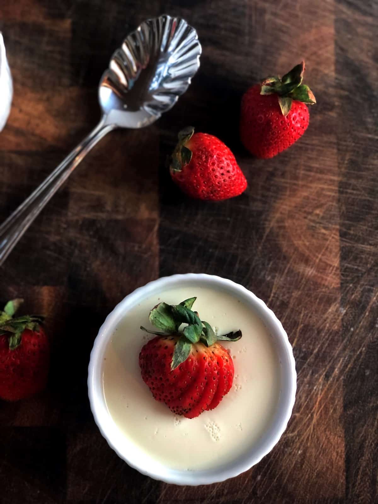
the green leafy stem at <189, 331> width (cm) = 4
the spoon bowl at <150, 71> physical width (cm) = 4
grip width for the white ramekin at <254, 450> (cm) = 9
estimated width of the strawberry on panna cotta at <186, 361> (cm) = 4
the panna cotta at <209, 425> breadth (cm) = 8
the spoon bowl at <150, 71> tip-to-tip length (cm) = 6
